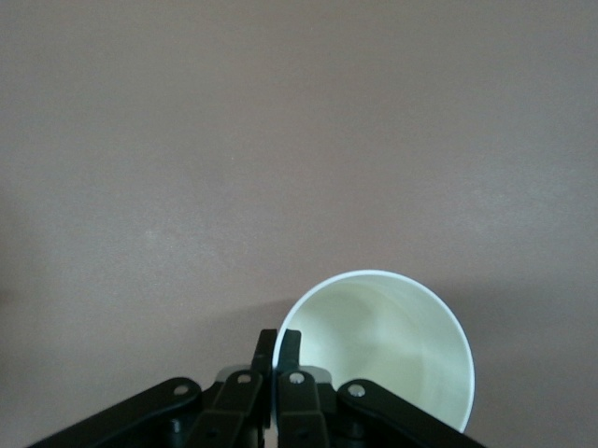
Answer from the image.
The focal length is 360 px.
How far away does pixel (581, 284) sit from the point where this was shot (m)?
0.250
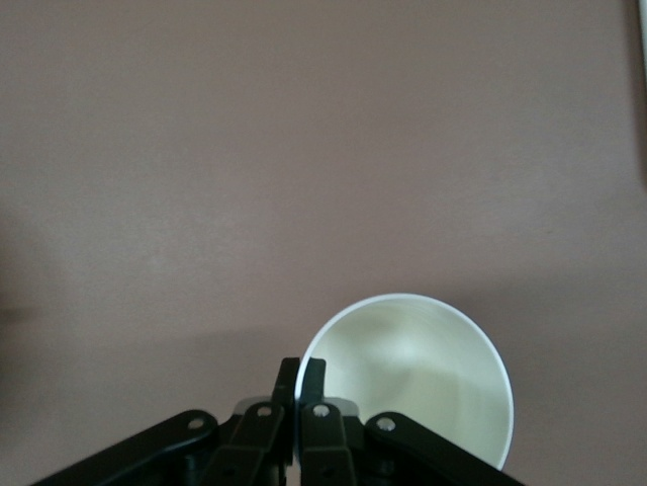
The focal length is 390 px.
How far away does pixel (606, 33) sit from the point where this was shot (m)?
0.351
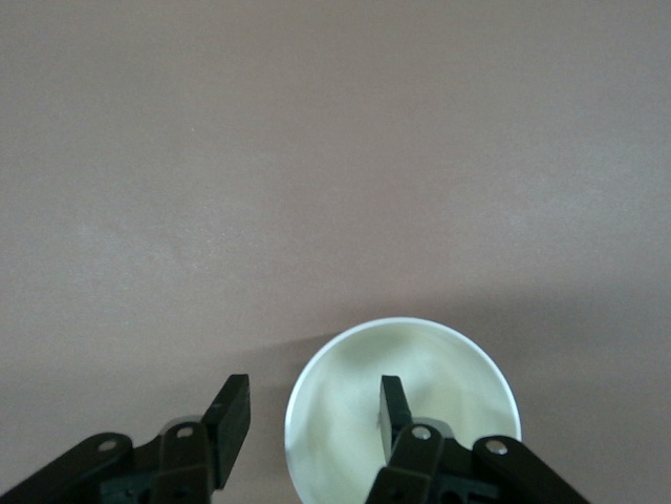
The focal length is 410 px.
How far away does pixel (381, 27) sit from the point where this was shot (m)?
0.230
